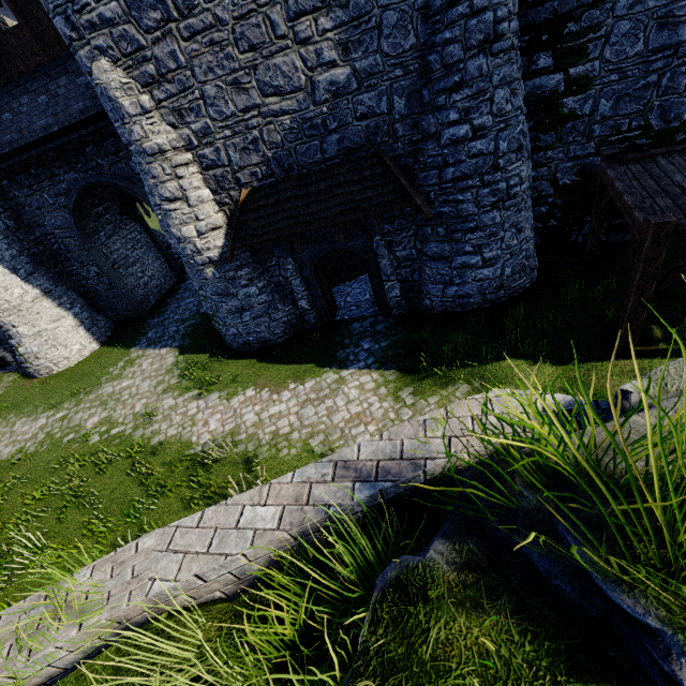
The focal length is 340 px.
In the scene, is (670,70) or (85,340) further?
(85,340)

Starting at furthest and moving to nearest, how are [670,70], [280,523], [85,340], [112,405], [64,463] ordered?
[85,340]
[112,405]
[64,463]
[670,70]
[280,523]

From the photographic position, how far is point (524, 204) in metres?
9.37

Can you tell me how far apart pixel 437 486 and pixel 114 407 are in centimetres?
1424

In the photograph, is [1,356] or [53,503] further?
[1,356]

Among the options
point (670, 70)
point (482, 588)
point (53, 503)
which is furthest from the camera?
point (53, 503)

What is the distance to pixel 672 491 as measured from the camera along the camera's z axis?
3.66ft

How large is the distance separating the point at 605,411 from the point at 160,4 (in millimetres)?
11519

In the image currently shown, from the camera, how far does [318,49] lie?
7.97 metres

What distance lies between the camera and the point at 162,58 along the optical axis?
8477mm

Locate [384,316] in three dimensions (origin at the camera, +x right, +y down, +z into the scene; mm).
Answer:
(1504, -957, 12500)

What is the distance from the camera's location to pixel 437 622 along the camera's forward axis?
5.14ft

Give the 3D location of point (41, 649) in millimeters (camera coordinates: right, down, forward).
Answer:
(-2149, 2180, 2443)

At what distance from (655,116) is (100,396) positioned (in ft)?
67.5

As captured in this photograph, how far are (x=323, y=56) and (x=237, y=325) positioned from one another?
850 centimetres

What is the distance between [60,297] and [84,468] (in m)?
9.97

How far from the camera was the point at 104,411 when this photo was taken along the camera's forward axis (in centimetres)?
1321

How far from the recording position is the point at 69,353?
55.0 feet

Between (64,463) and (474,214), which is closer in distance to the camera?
(474,214)

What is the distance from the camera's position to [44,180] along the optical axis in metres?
14.5

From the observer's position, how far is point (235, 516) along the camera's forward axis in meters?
2.79

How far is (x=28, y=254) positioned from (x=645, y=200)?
22.9 metres

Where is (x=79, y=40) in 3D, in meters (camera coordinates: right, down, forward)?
(-6.49, -7.46, 8.45)
